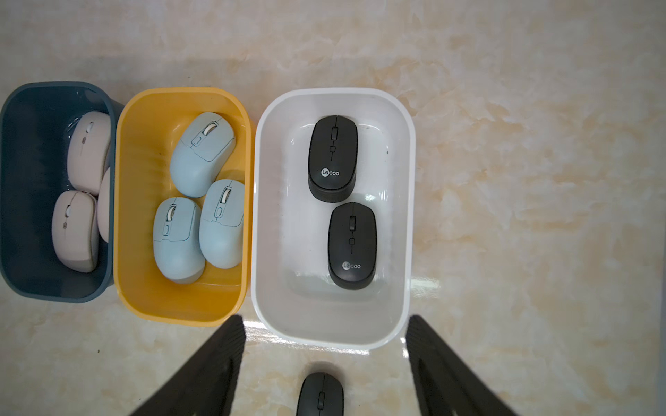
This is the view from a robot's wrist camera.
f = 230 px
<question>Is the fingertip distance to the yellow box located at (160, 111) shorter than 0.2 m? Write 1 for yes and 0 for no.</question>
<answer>0</answer>
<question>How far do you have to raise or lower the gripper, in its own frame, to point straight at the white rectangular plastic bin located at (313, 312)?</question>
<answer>It's 15.7 cm down.</answer>
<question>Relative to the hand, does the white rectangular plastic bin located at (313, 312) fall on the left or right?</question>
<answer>left</answer>
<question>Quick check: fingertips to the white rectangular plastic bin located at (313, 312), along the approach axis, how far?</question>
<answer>Around 13.6 cm to go.</answer>
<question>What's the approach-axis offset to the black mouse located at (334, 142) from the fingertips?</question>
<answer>21.1 cm or so.</answer>
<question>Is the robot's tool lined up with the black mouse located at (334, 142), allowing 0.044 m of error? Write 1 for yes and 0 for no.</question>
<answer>1</answer>
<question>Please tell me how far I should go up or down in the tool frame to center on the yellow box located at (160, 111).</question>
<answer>It's 5.0 cm up in the gripper's frame.</answer>
